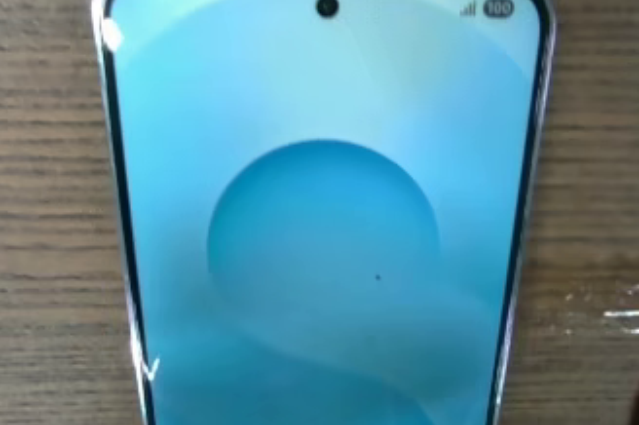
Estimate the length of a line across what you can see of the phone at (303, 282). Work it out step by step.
True size ~ 7.2 cm
Edge pixels: (127, 282), (515, 282)
Apparent size = 515 - 127 = 388 px
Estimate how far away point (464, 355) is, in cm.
12.4
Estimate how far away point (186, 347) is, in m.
0.121
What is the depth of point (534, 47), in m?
0.104
